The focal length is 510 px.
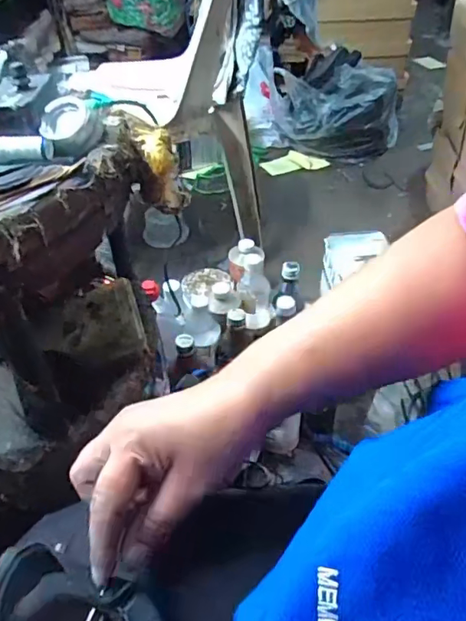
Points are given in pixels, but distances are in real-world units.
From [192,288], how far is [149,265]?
290 millimetres

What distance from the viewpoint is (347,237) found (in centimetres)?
90.5

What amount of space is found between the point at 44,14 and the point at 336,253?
1.224 m

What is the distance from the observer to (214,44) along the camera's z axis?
887 mm

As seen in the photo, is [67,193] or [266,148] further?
[266,148]

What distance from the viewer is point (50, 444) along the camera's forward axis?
52.1cm

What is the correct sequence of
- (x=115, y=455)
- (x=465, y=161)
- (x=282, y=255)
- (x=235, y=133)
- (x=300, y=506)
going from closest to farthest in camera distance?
1. (x=115, y=455)
2. (x=300, y=506)
3. (x=235, y=133)
4. (x=465, y=161)
5. (x=282, y=255)

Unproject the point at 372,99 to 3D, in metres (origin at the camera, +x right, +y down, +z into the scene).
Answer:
(0.431, -0.652, 1.527)

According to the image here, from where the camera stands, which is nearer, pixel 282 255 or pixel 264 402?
pixel 264 402

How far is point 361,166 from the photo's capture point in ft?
5.179

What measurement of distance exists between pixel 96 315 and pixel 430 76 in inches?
67.78

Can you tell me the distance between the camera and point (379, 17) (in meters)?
1.652

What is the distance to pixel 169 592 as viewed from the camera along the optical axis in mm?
313

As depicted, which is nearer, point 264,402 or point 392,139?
point 264,402

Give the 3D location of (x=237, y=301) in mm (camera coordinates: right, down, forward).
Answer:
(8, -18, 943)

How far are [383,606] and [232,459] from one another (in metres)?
0.135

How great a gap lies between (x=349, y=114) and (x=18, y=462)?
53.80 inches

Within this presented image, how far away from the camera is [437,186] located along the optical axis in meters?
1.254

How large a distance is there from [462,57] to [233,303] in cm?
77.8

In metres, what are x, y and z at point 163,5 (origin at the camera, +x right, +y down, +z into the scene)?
(-0.221, -0.974, 1.557)

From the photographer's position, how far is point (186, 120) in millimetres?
929

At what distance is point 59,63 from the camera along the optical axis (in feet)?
5.114

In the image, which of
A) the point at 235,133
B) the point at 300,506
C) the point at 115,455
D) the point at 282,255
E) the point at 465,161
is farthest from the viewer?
the point at 282,255
